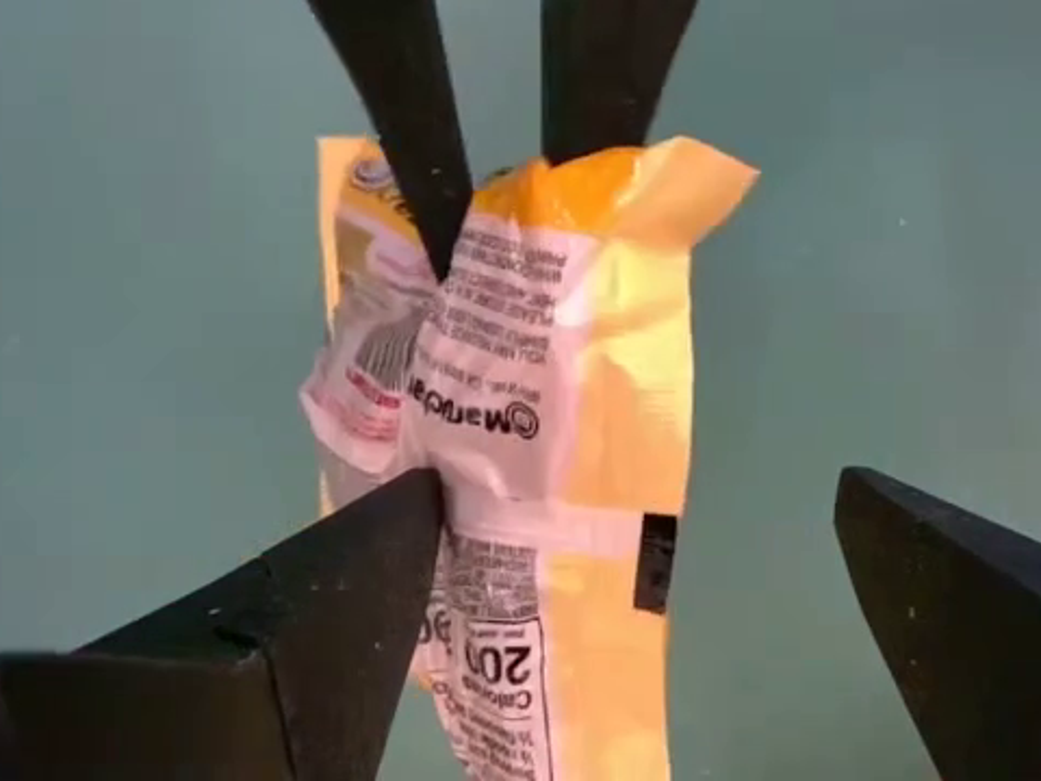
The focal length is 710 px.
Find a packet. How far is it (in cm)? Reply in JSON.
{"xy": [551, 376], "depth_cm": 9.6}
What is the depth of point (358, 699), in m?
0.076
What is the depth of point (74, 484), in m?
0.231
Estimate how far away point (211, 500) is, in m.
0.223
